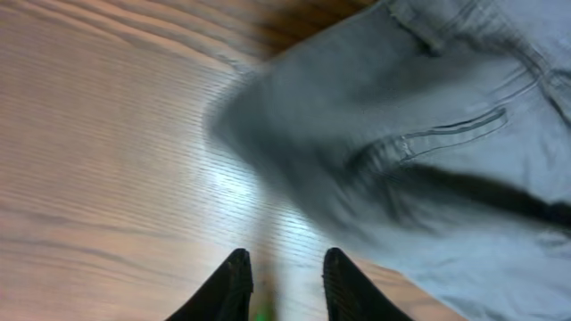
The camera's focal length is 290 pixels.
In the pointing direction, the distance still to close between the jaws and the grey cloth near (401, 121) is 15 centimetres.
The left-right offset of the grey cloth with respect to the end effector is 9 centimetres to the right.
